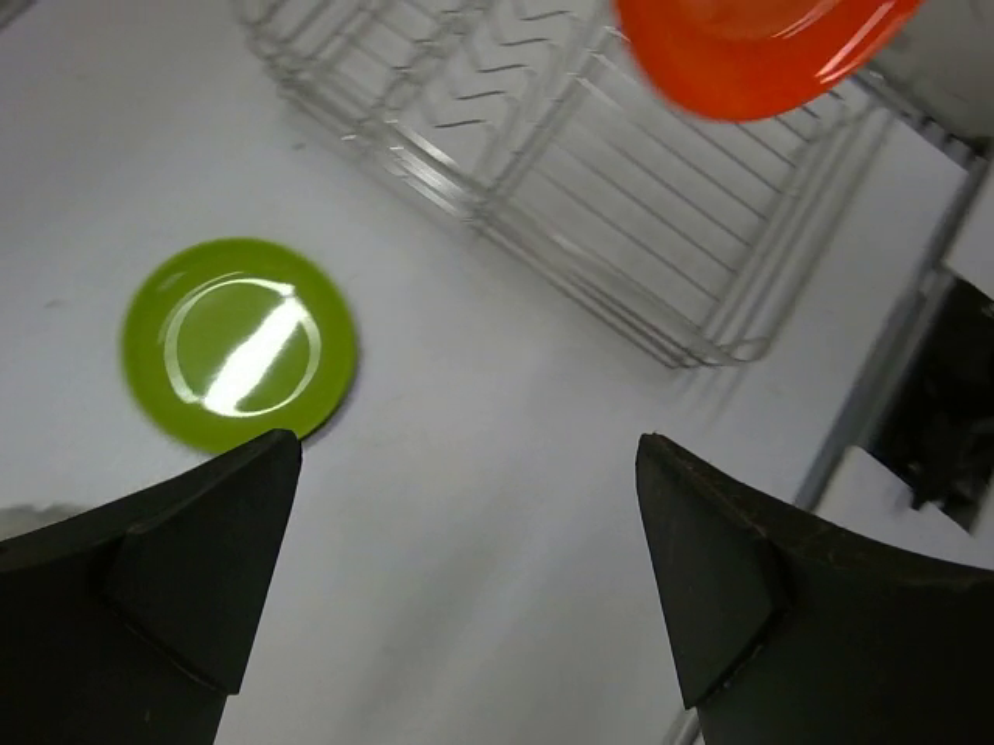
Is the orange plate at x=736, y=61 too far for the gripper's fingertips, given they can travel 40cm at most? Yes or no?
no

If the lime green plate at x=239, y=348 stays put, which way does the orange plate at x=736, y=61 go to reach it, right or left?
left

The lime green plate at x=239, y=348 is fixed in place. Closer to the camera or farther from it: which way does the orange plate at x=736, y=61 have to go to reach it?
farther

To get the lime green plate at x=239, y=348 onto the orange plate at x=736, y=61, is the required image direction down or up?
up

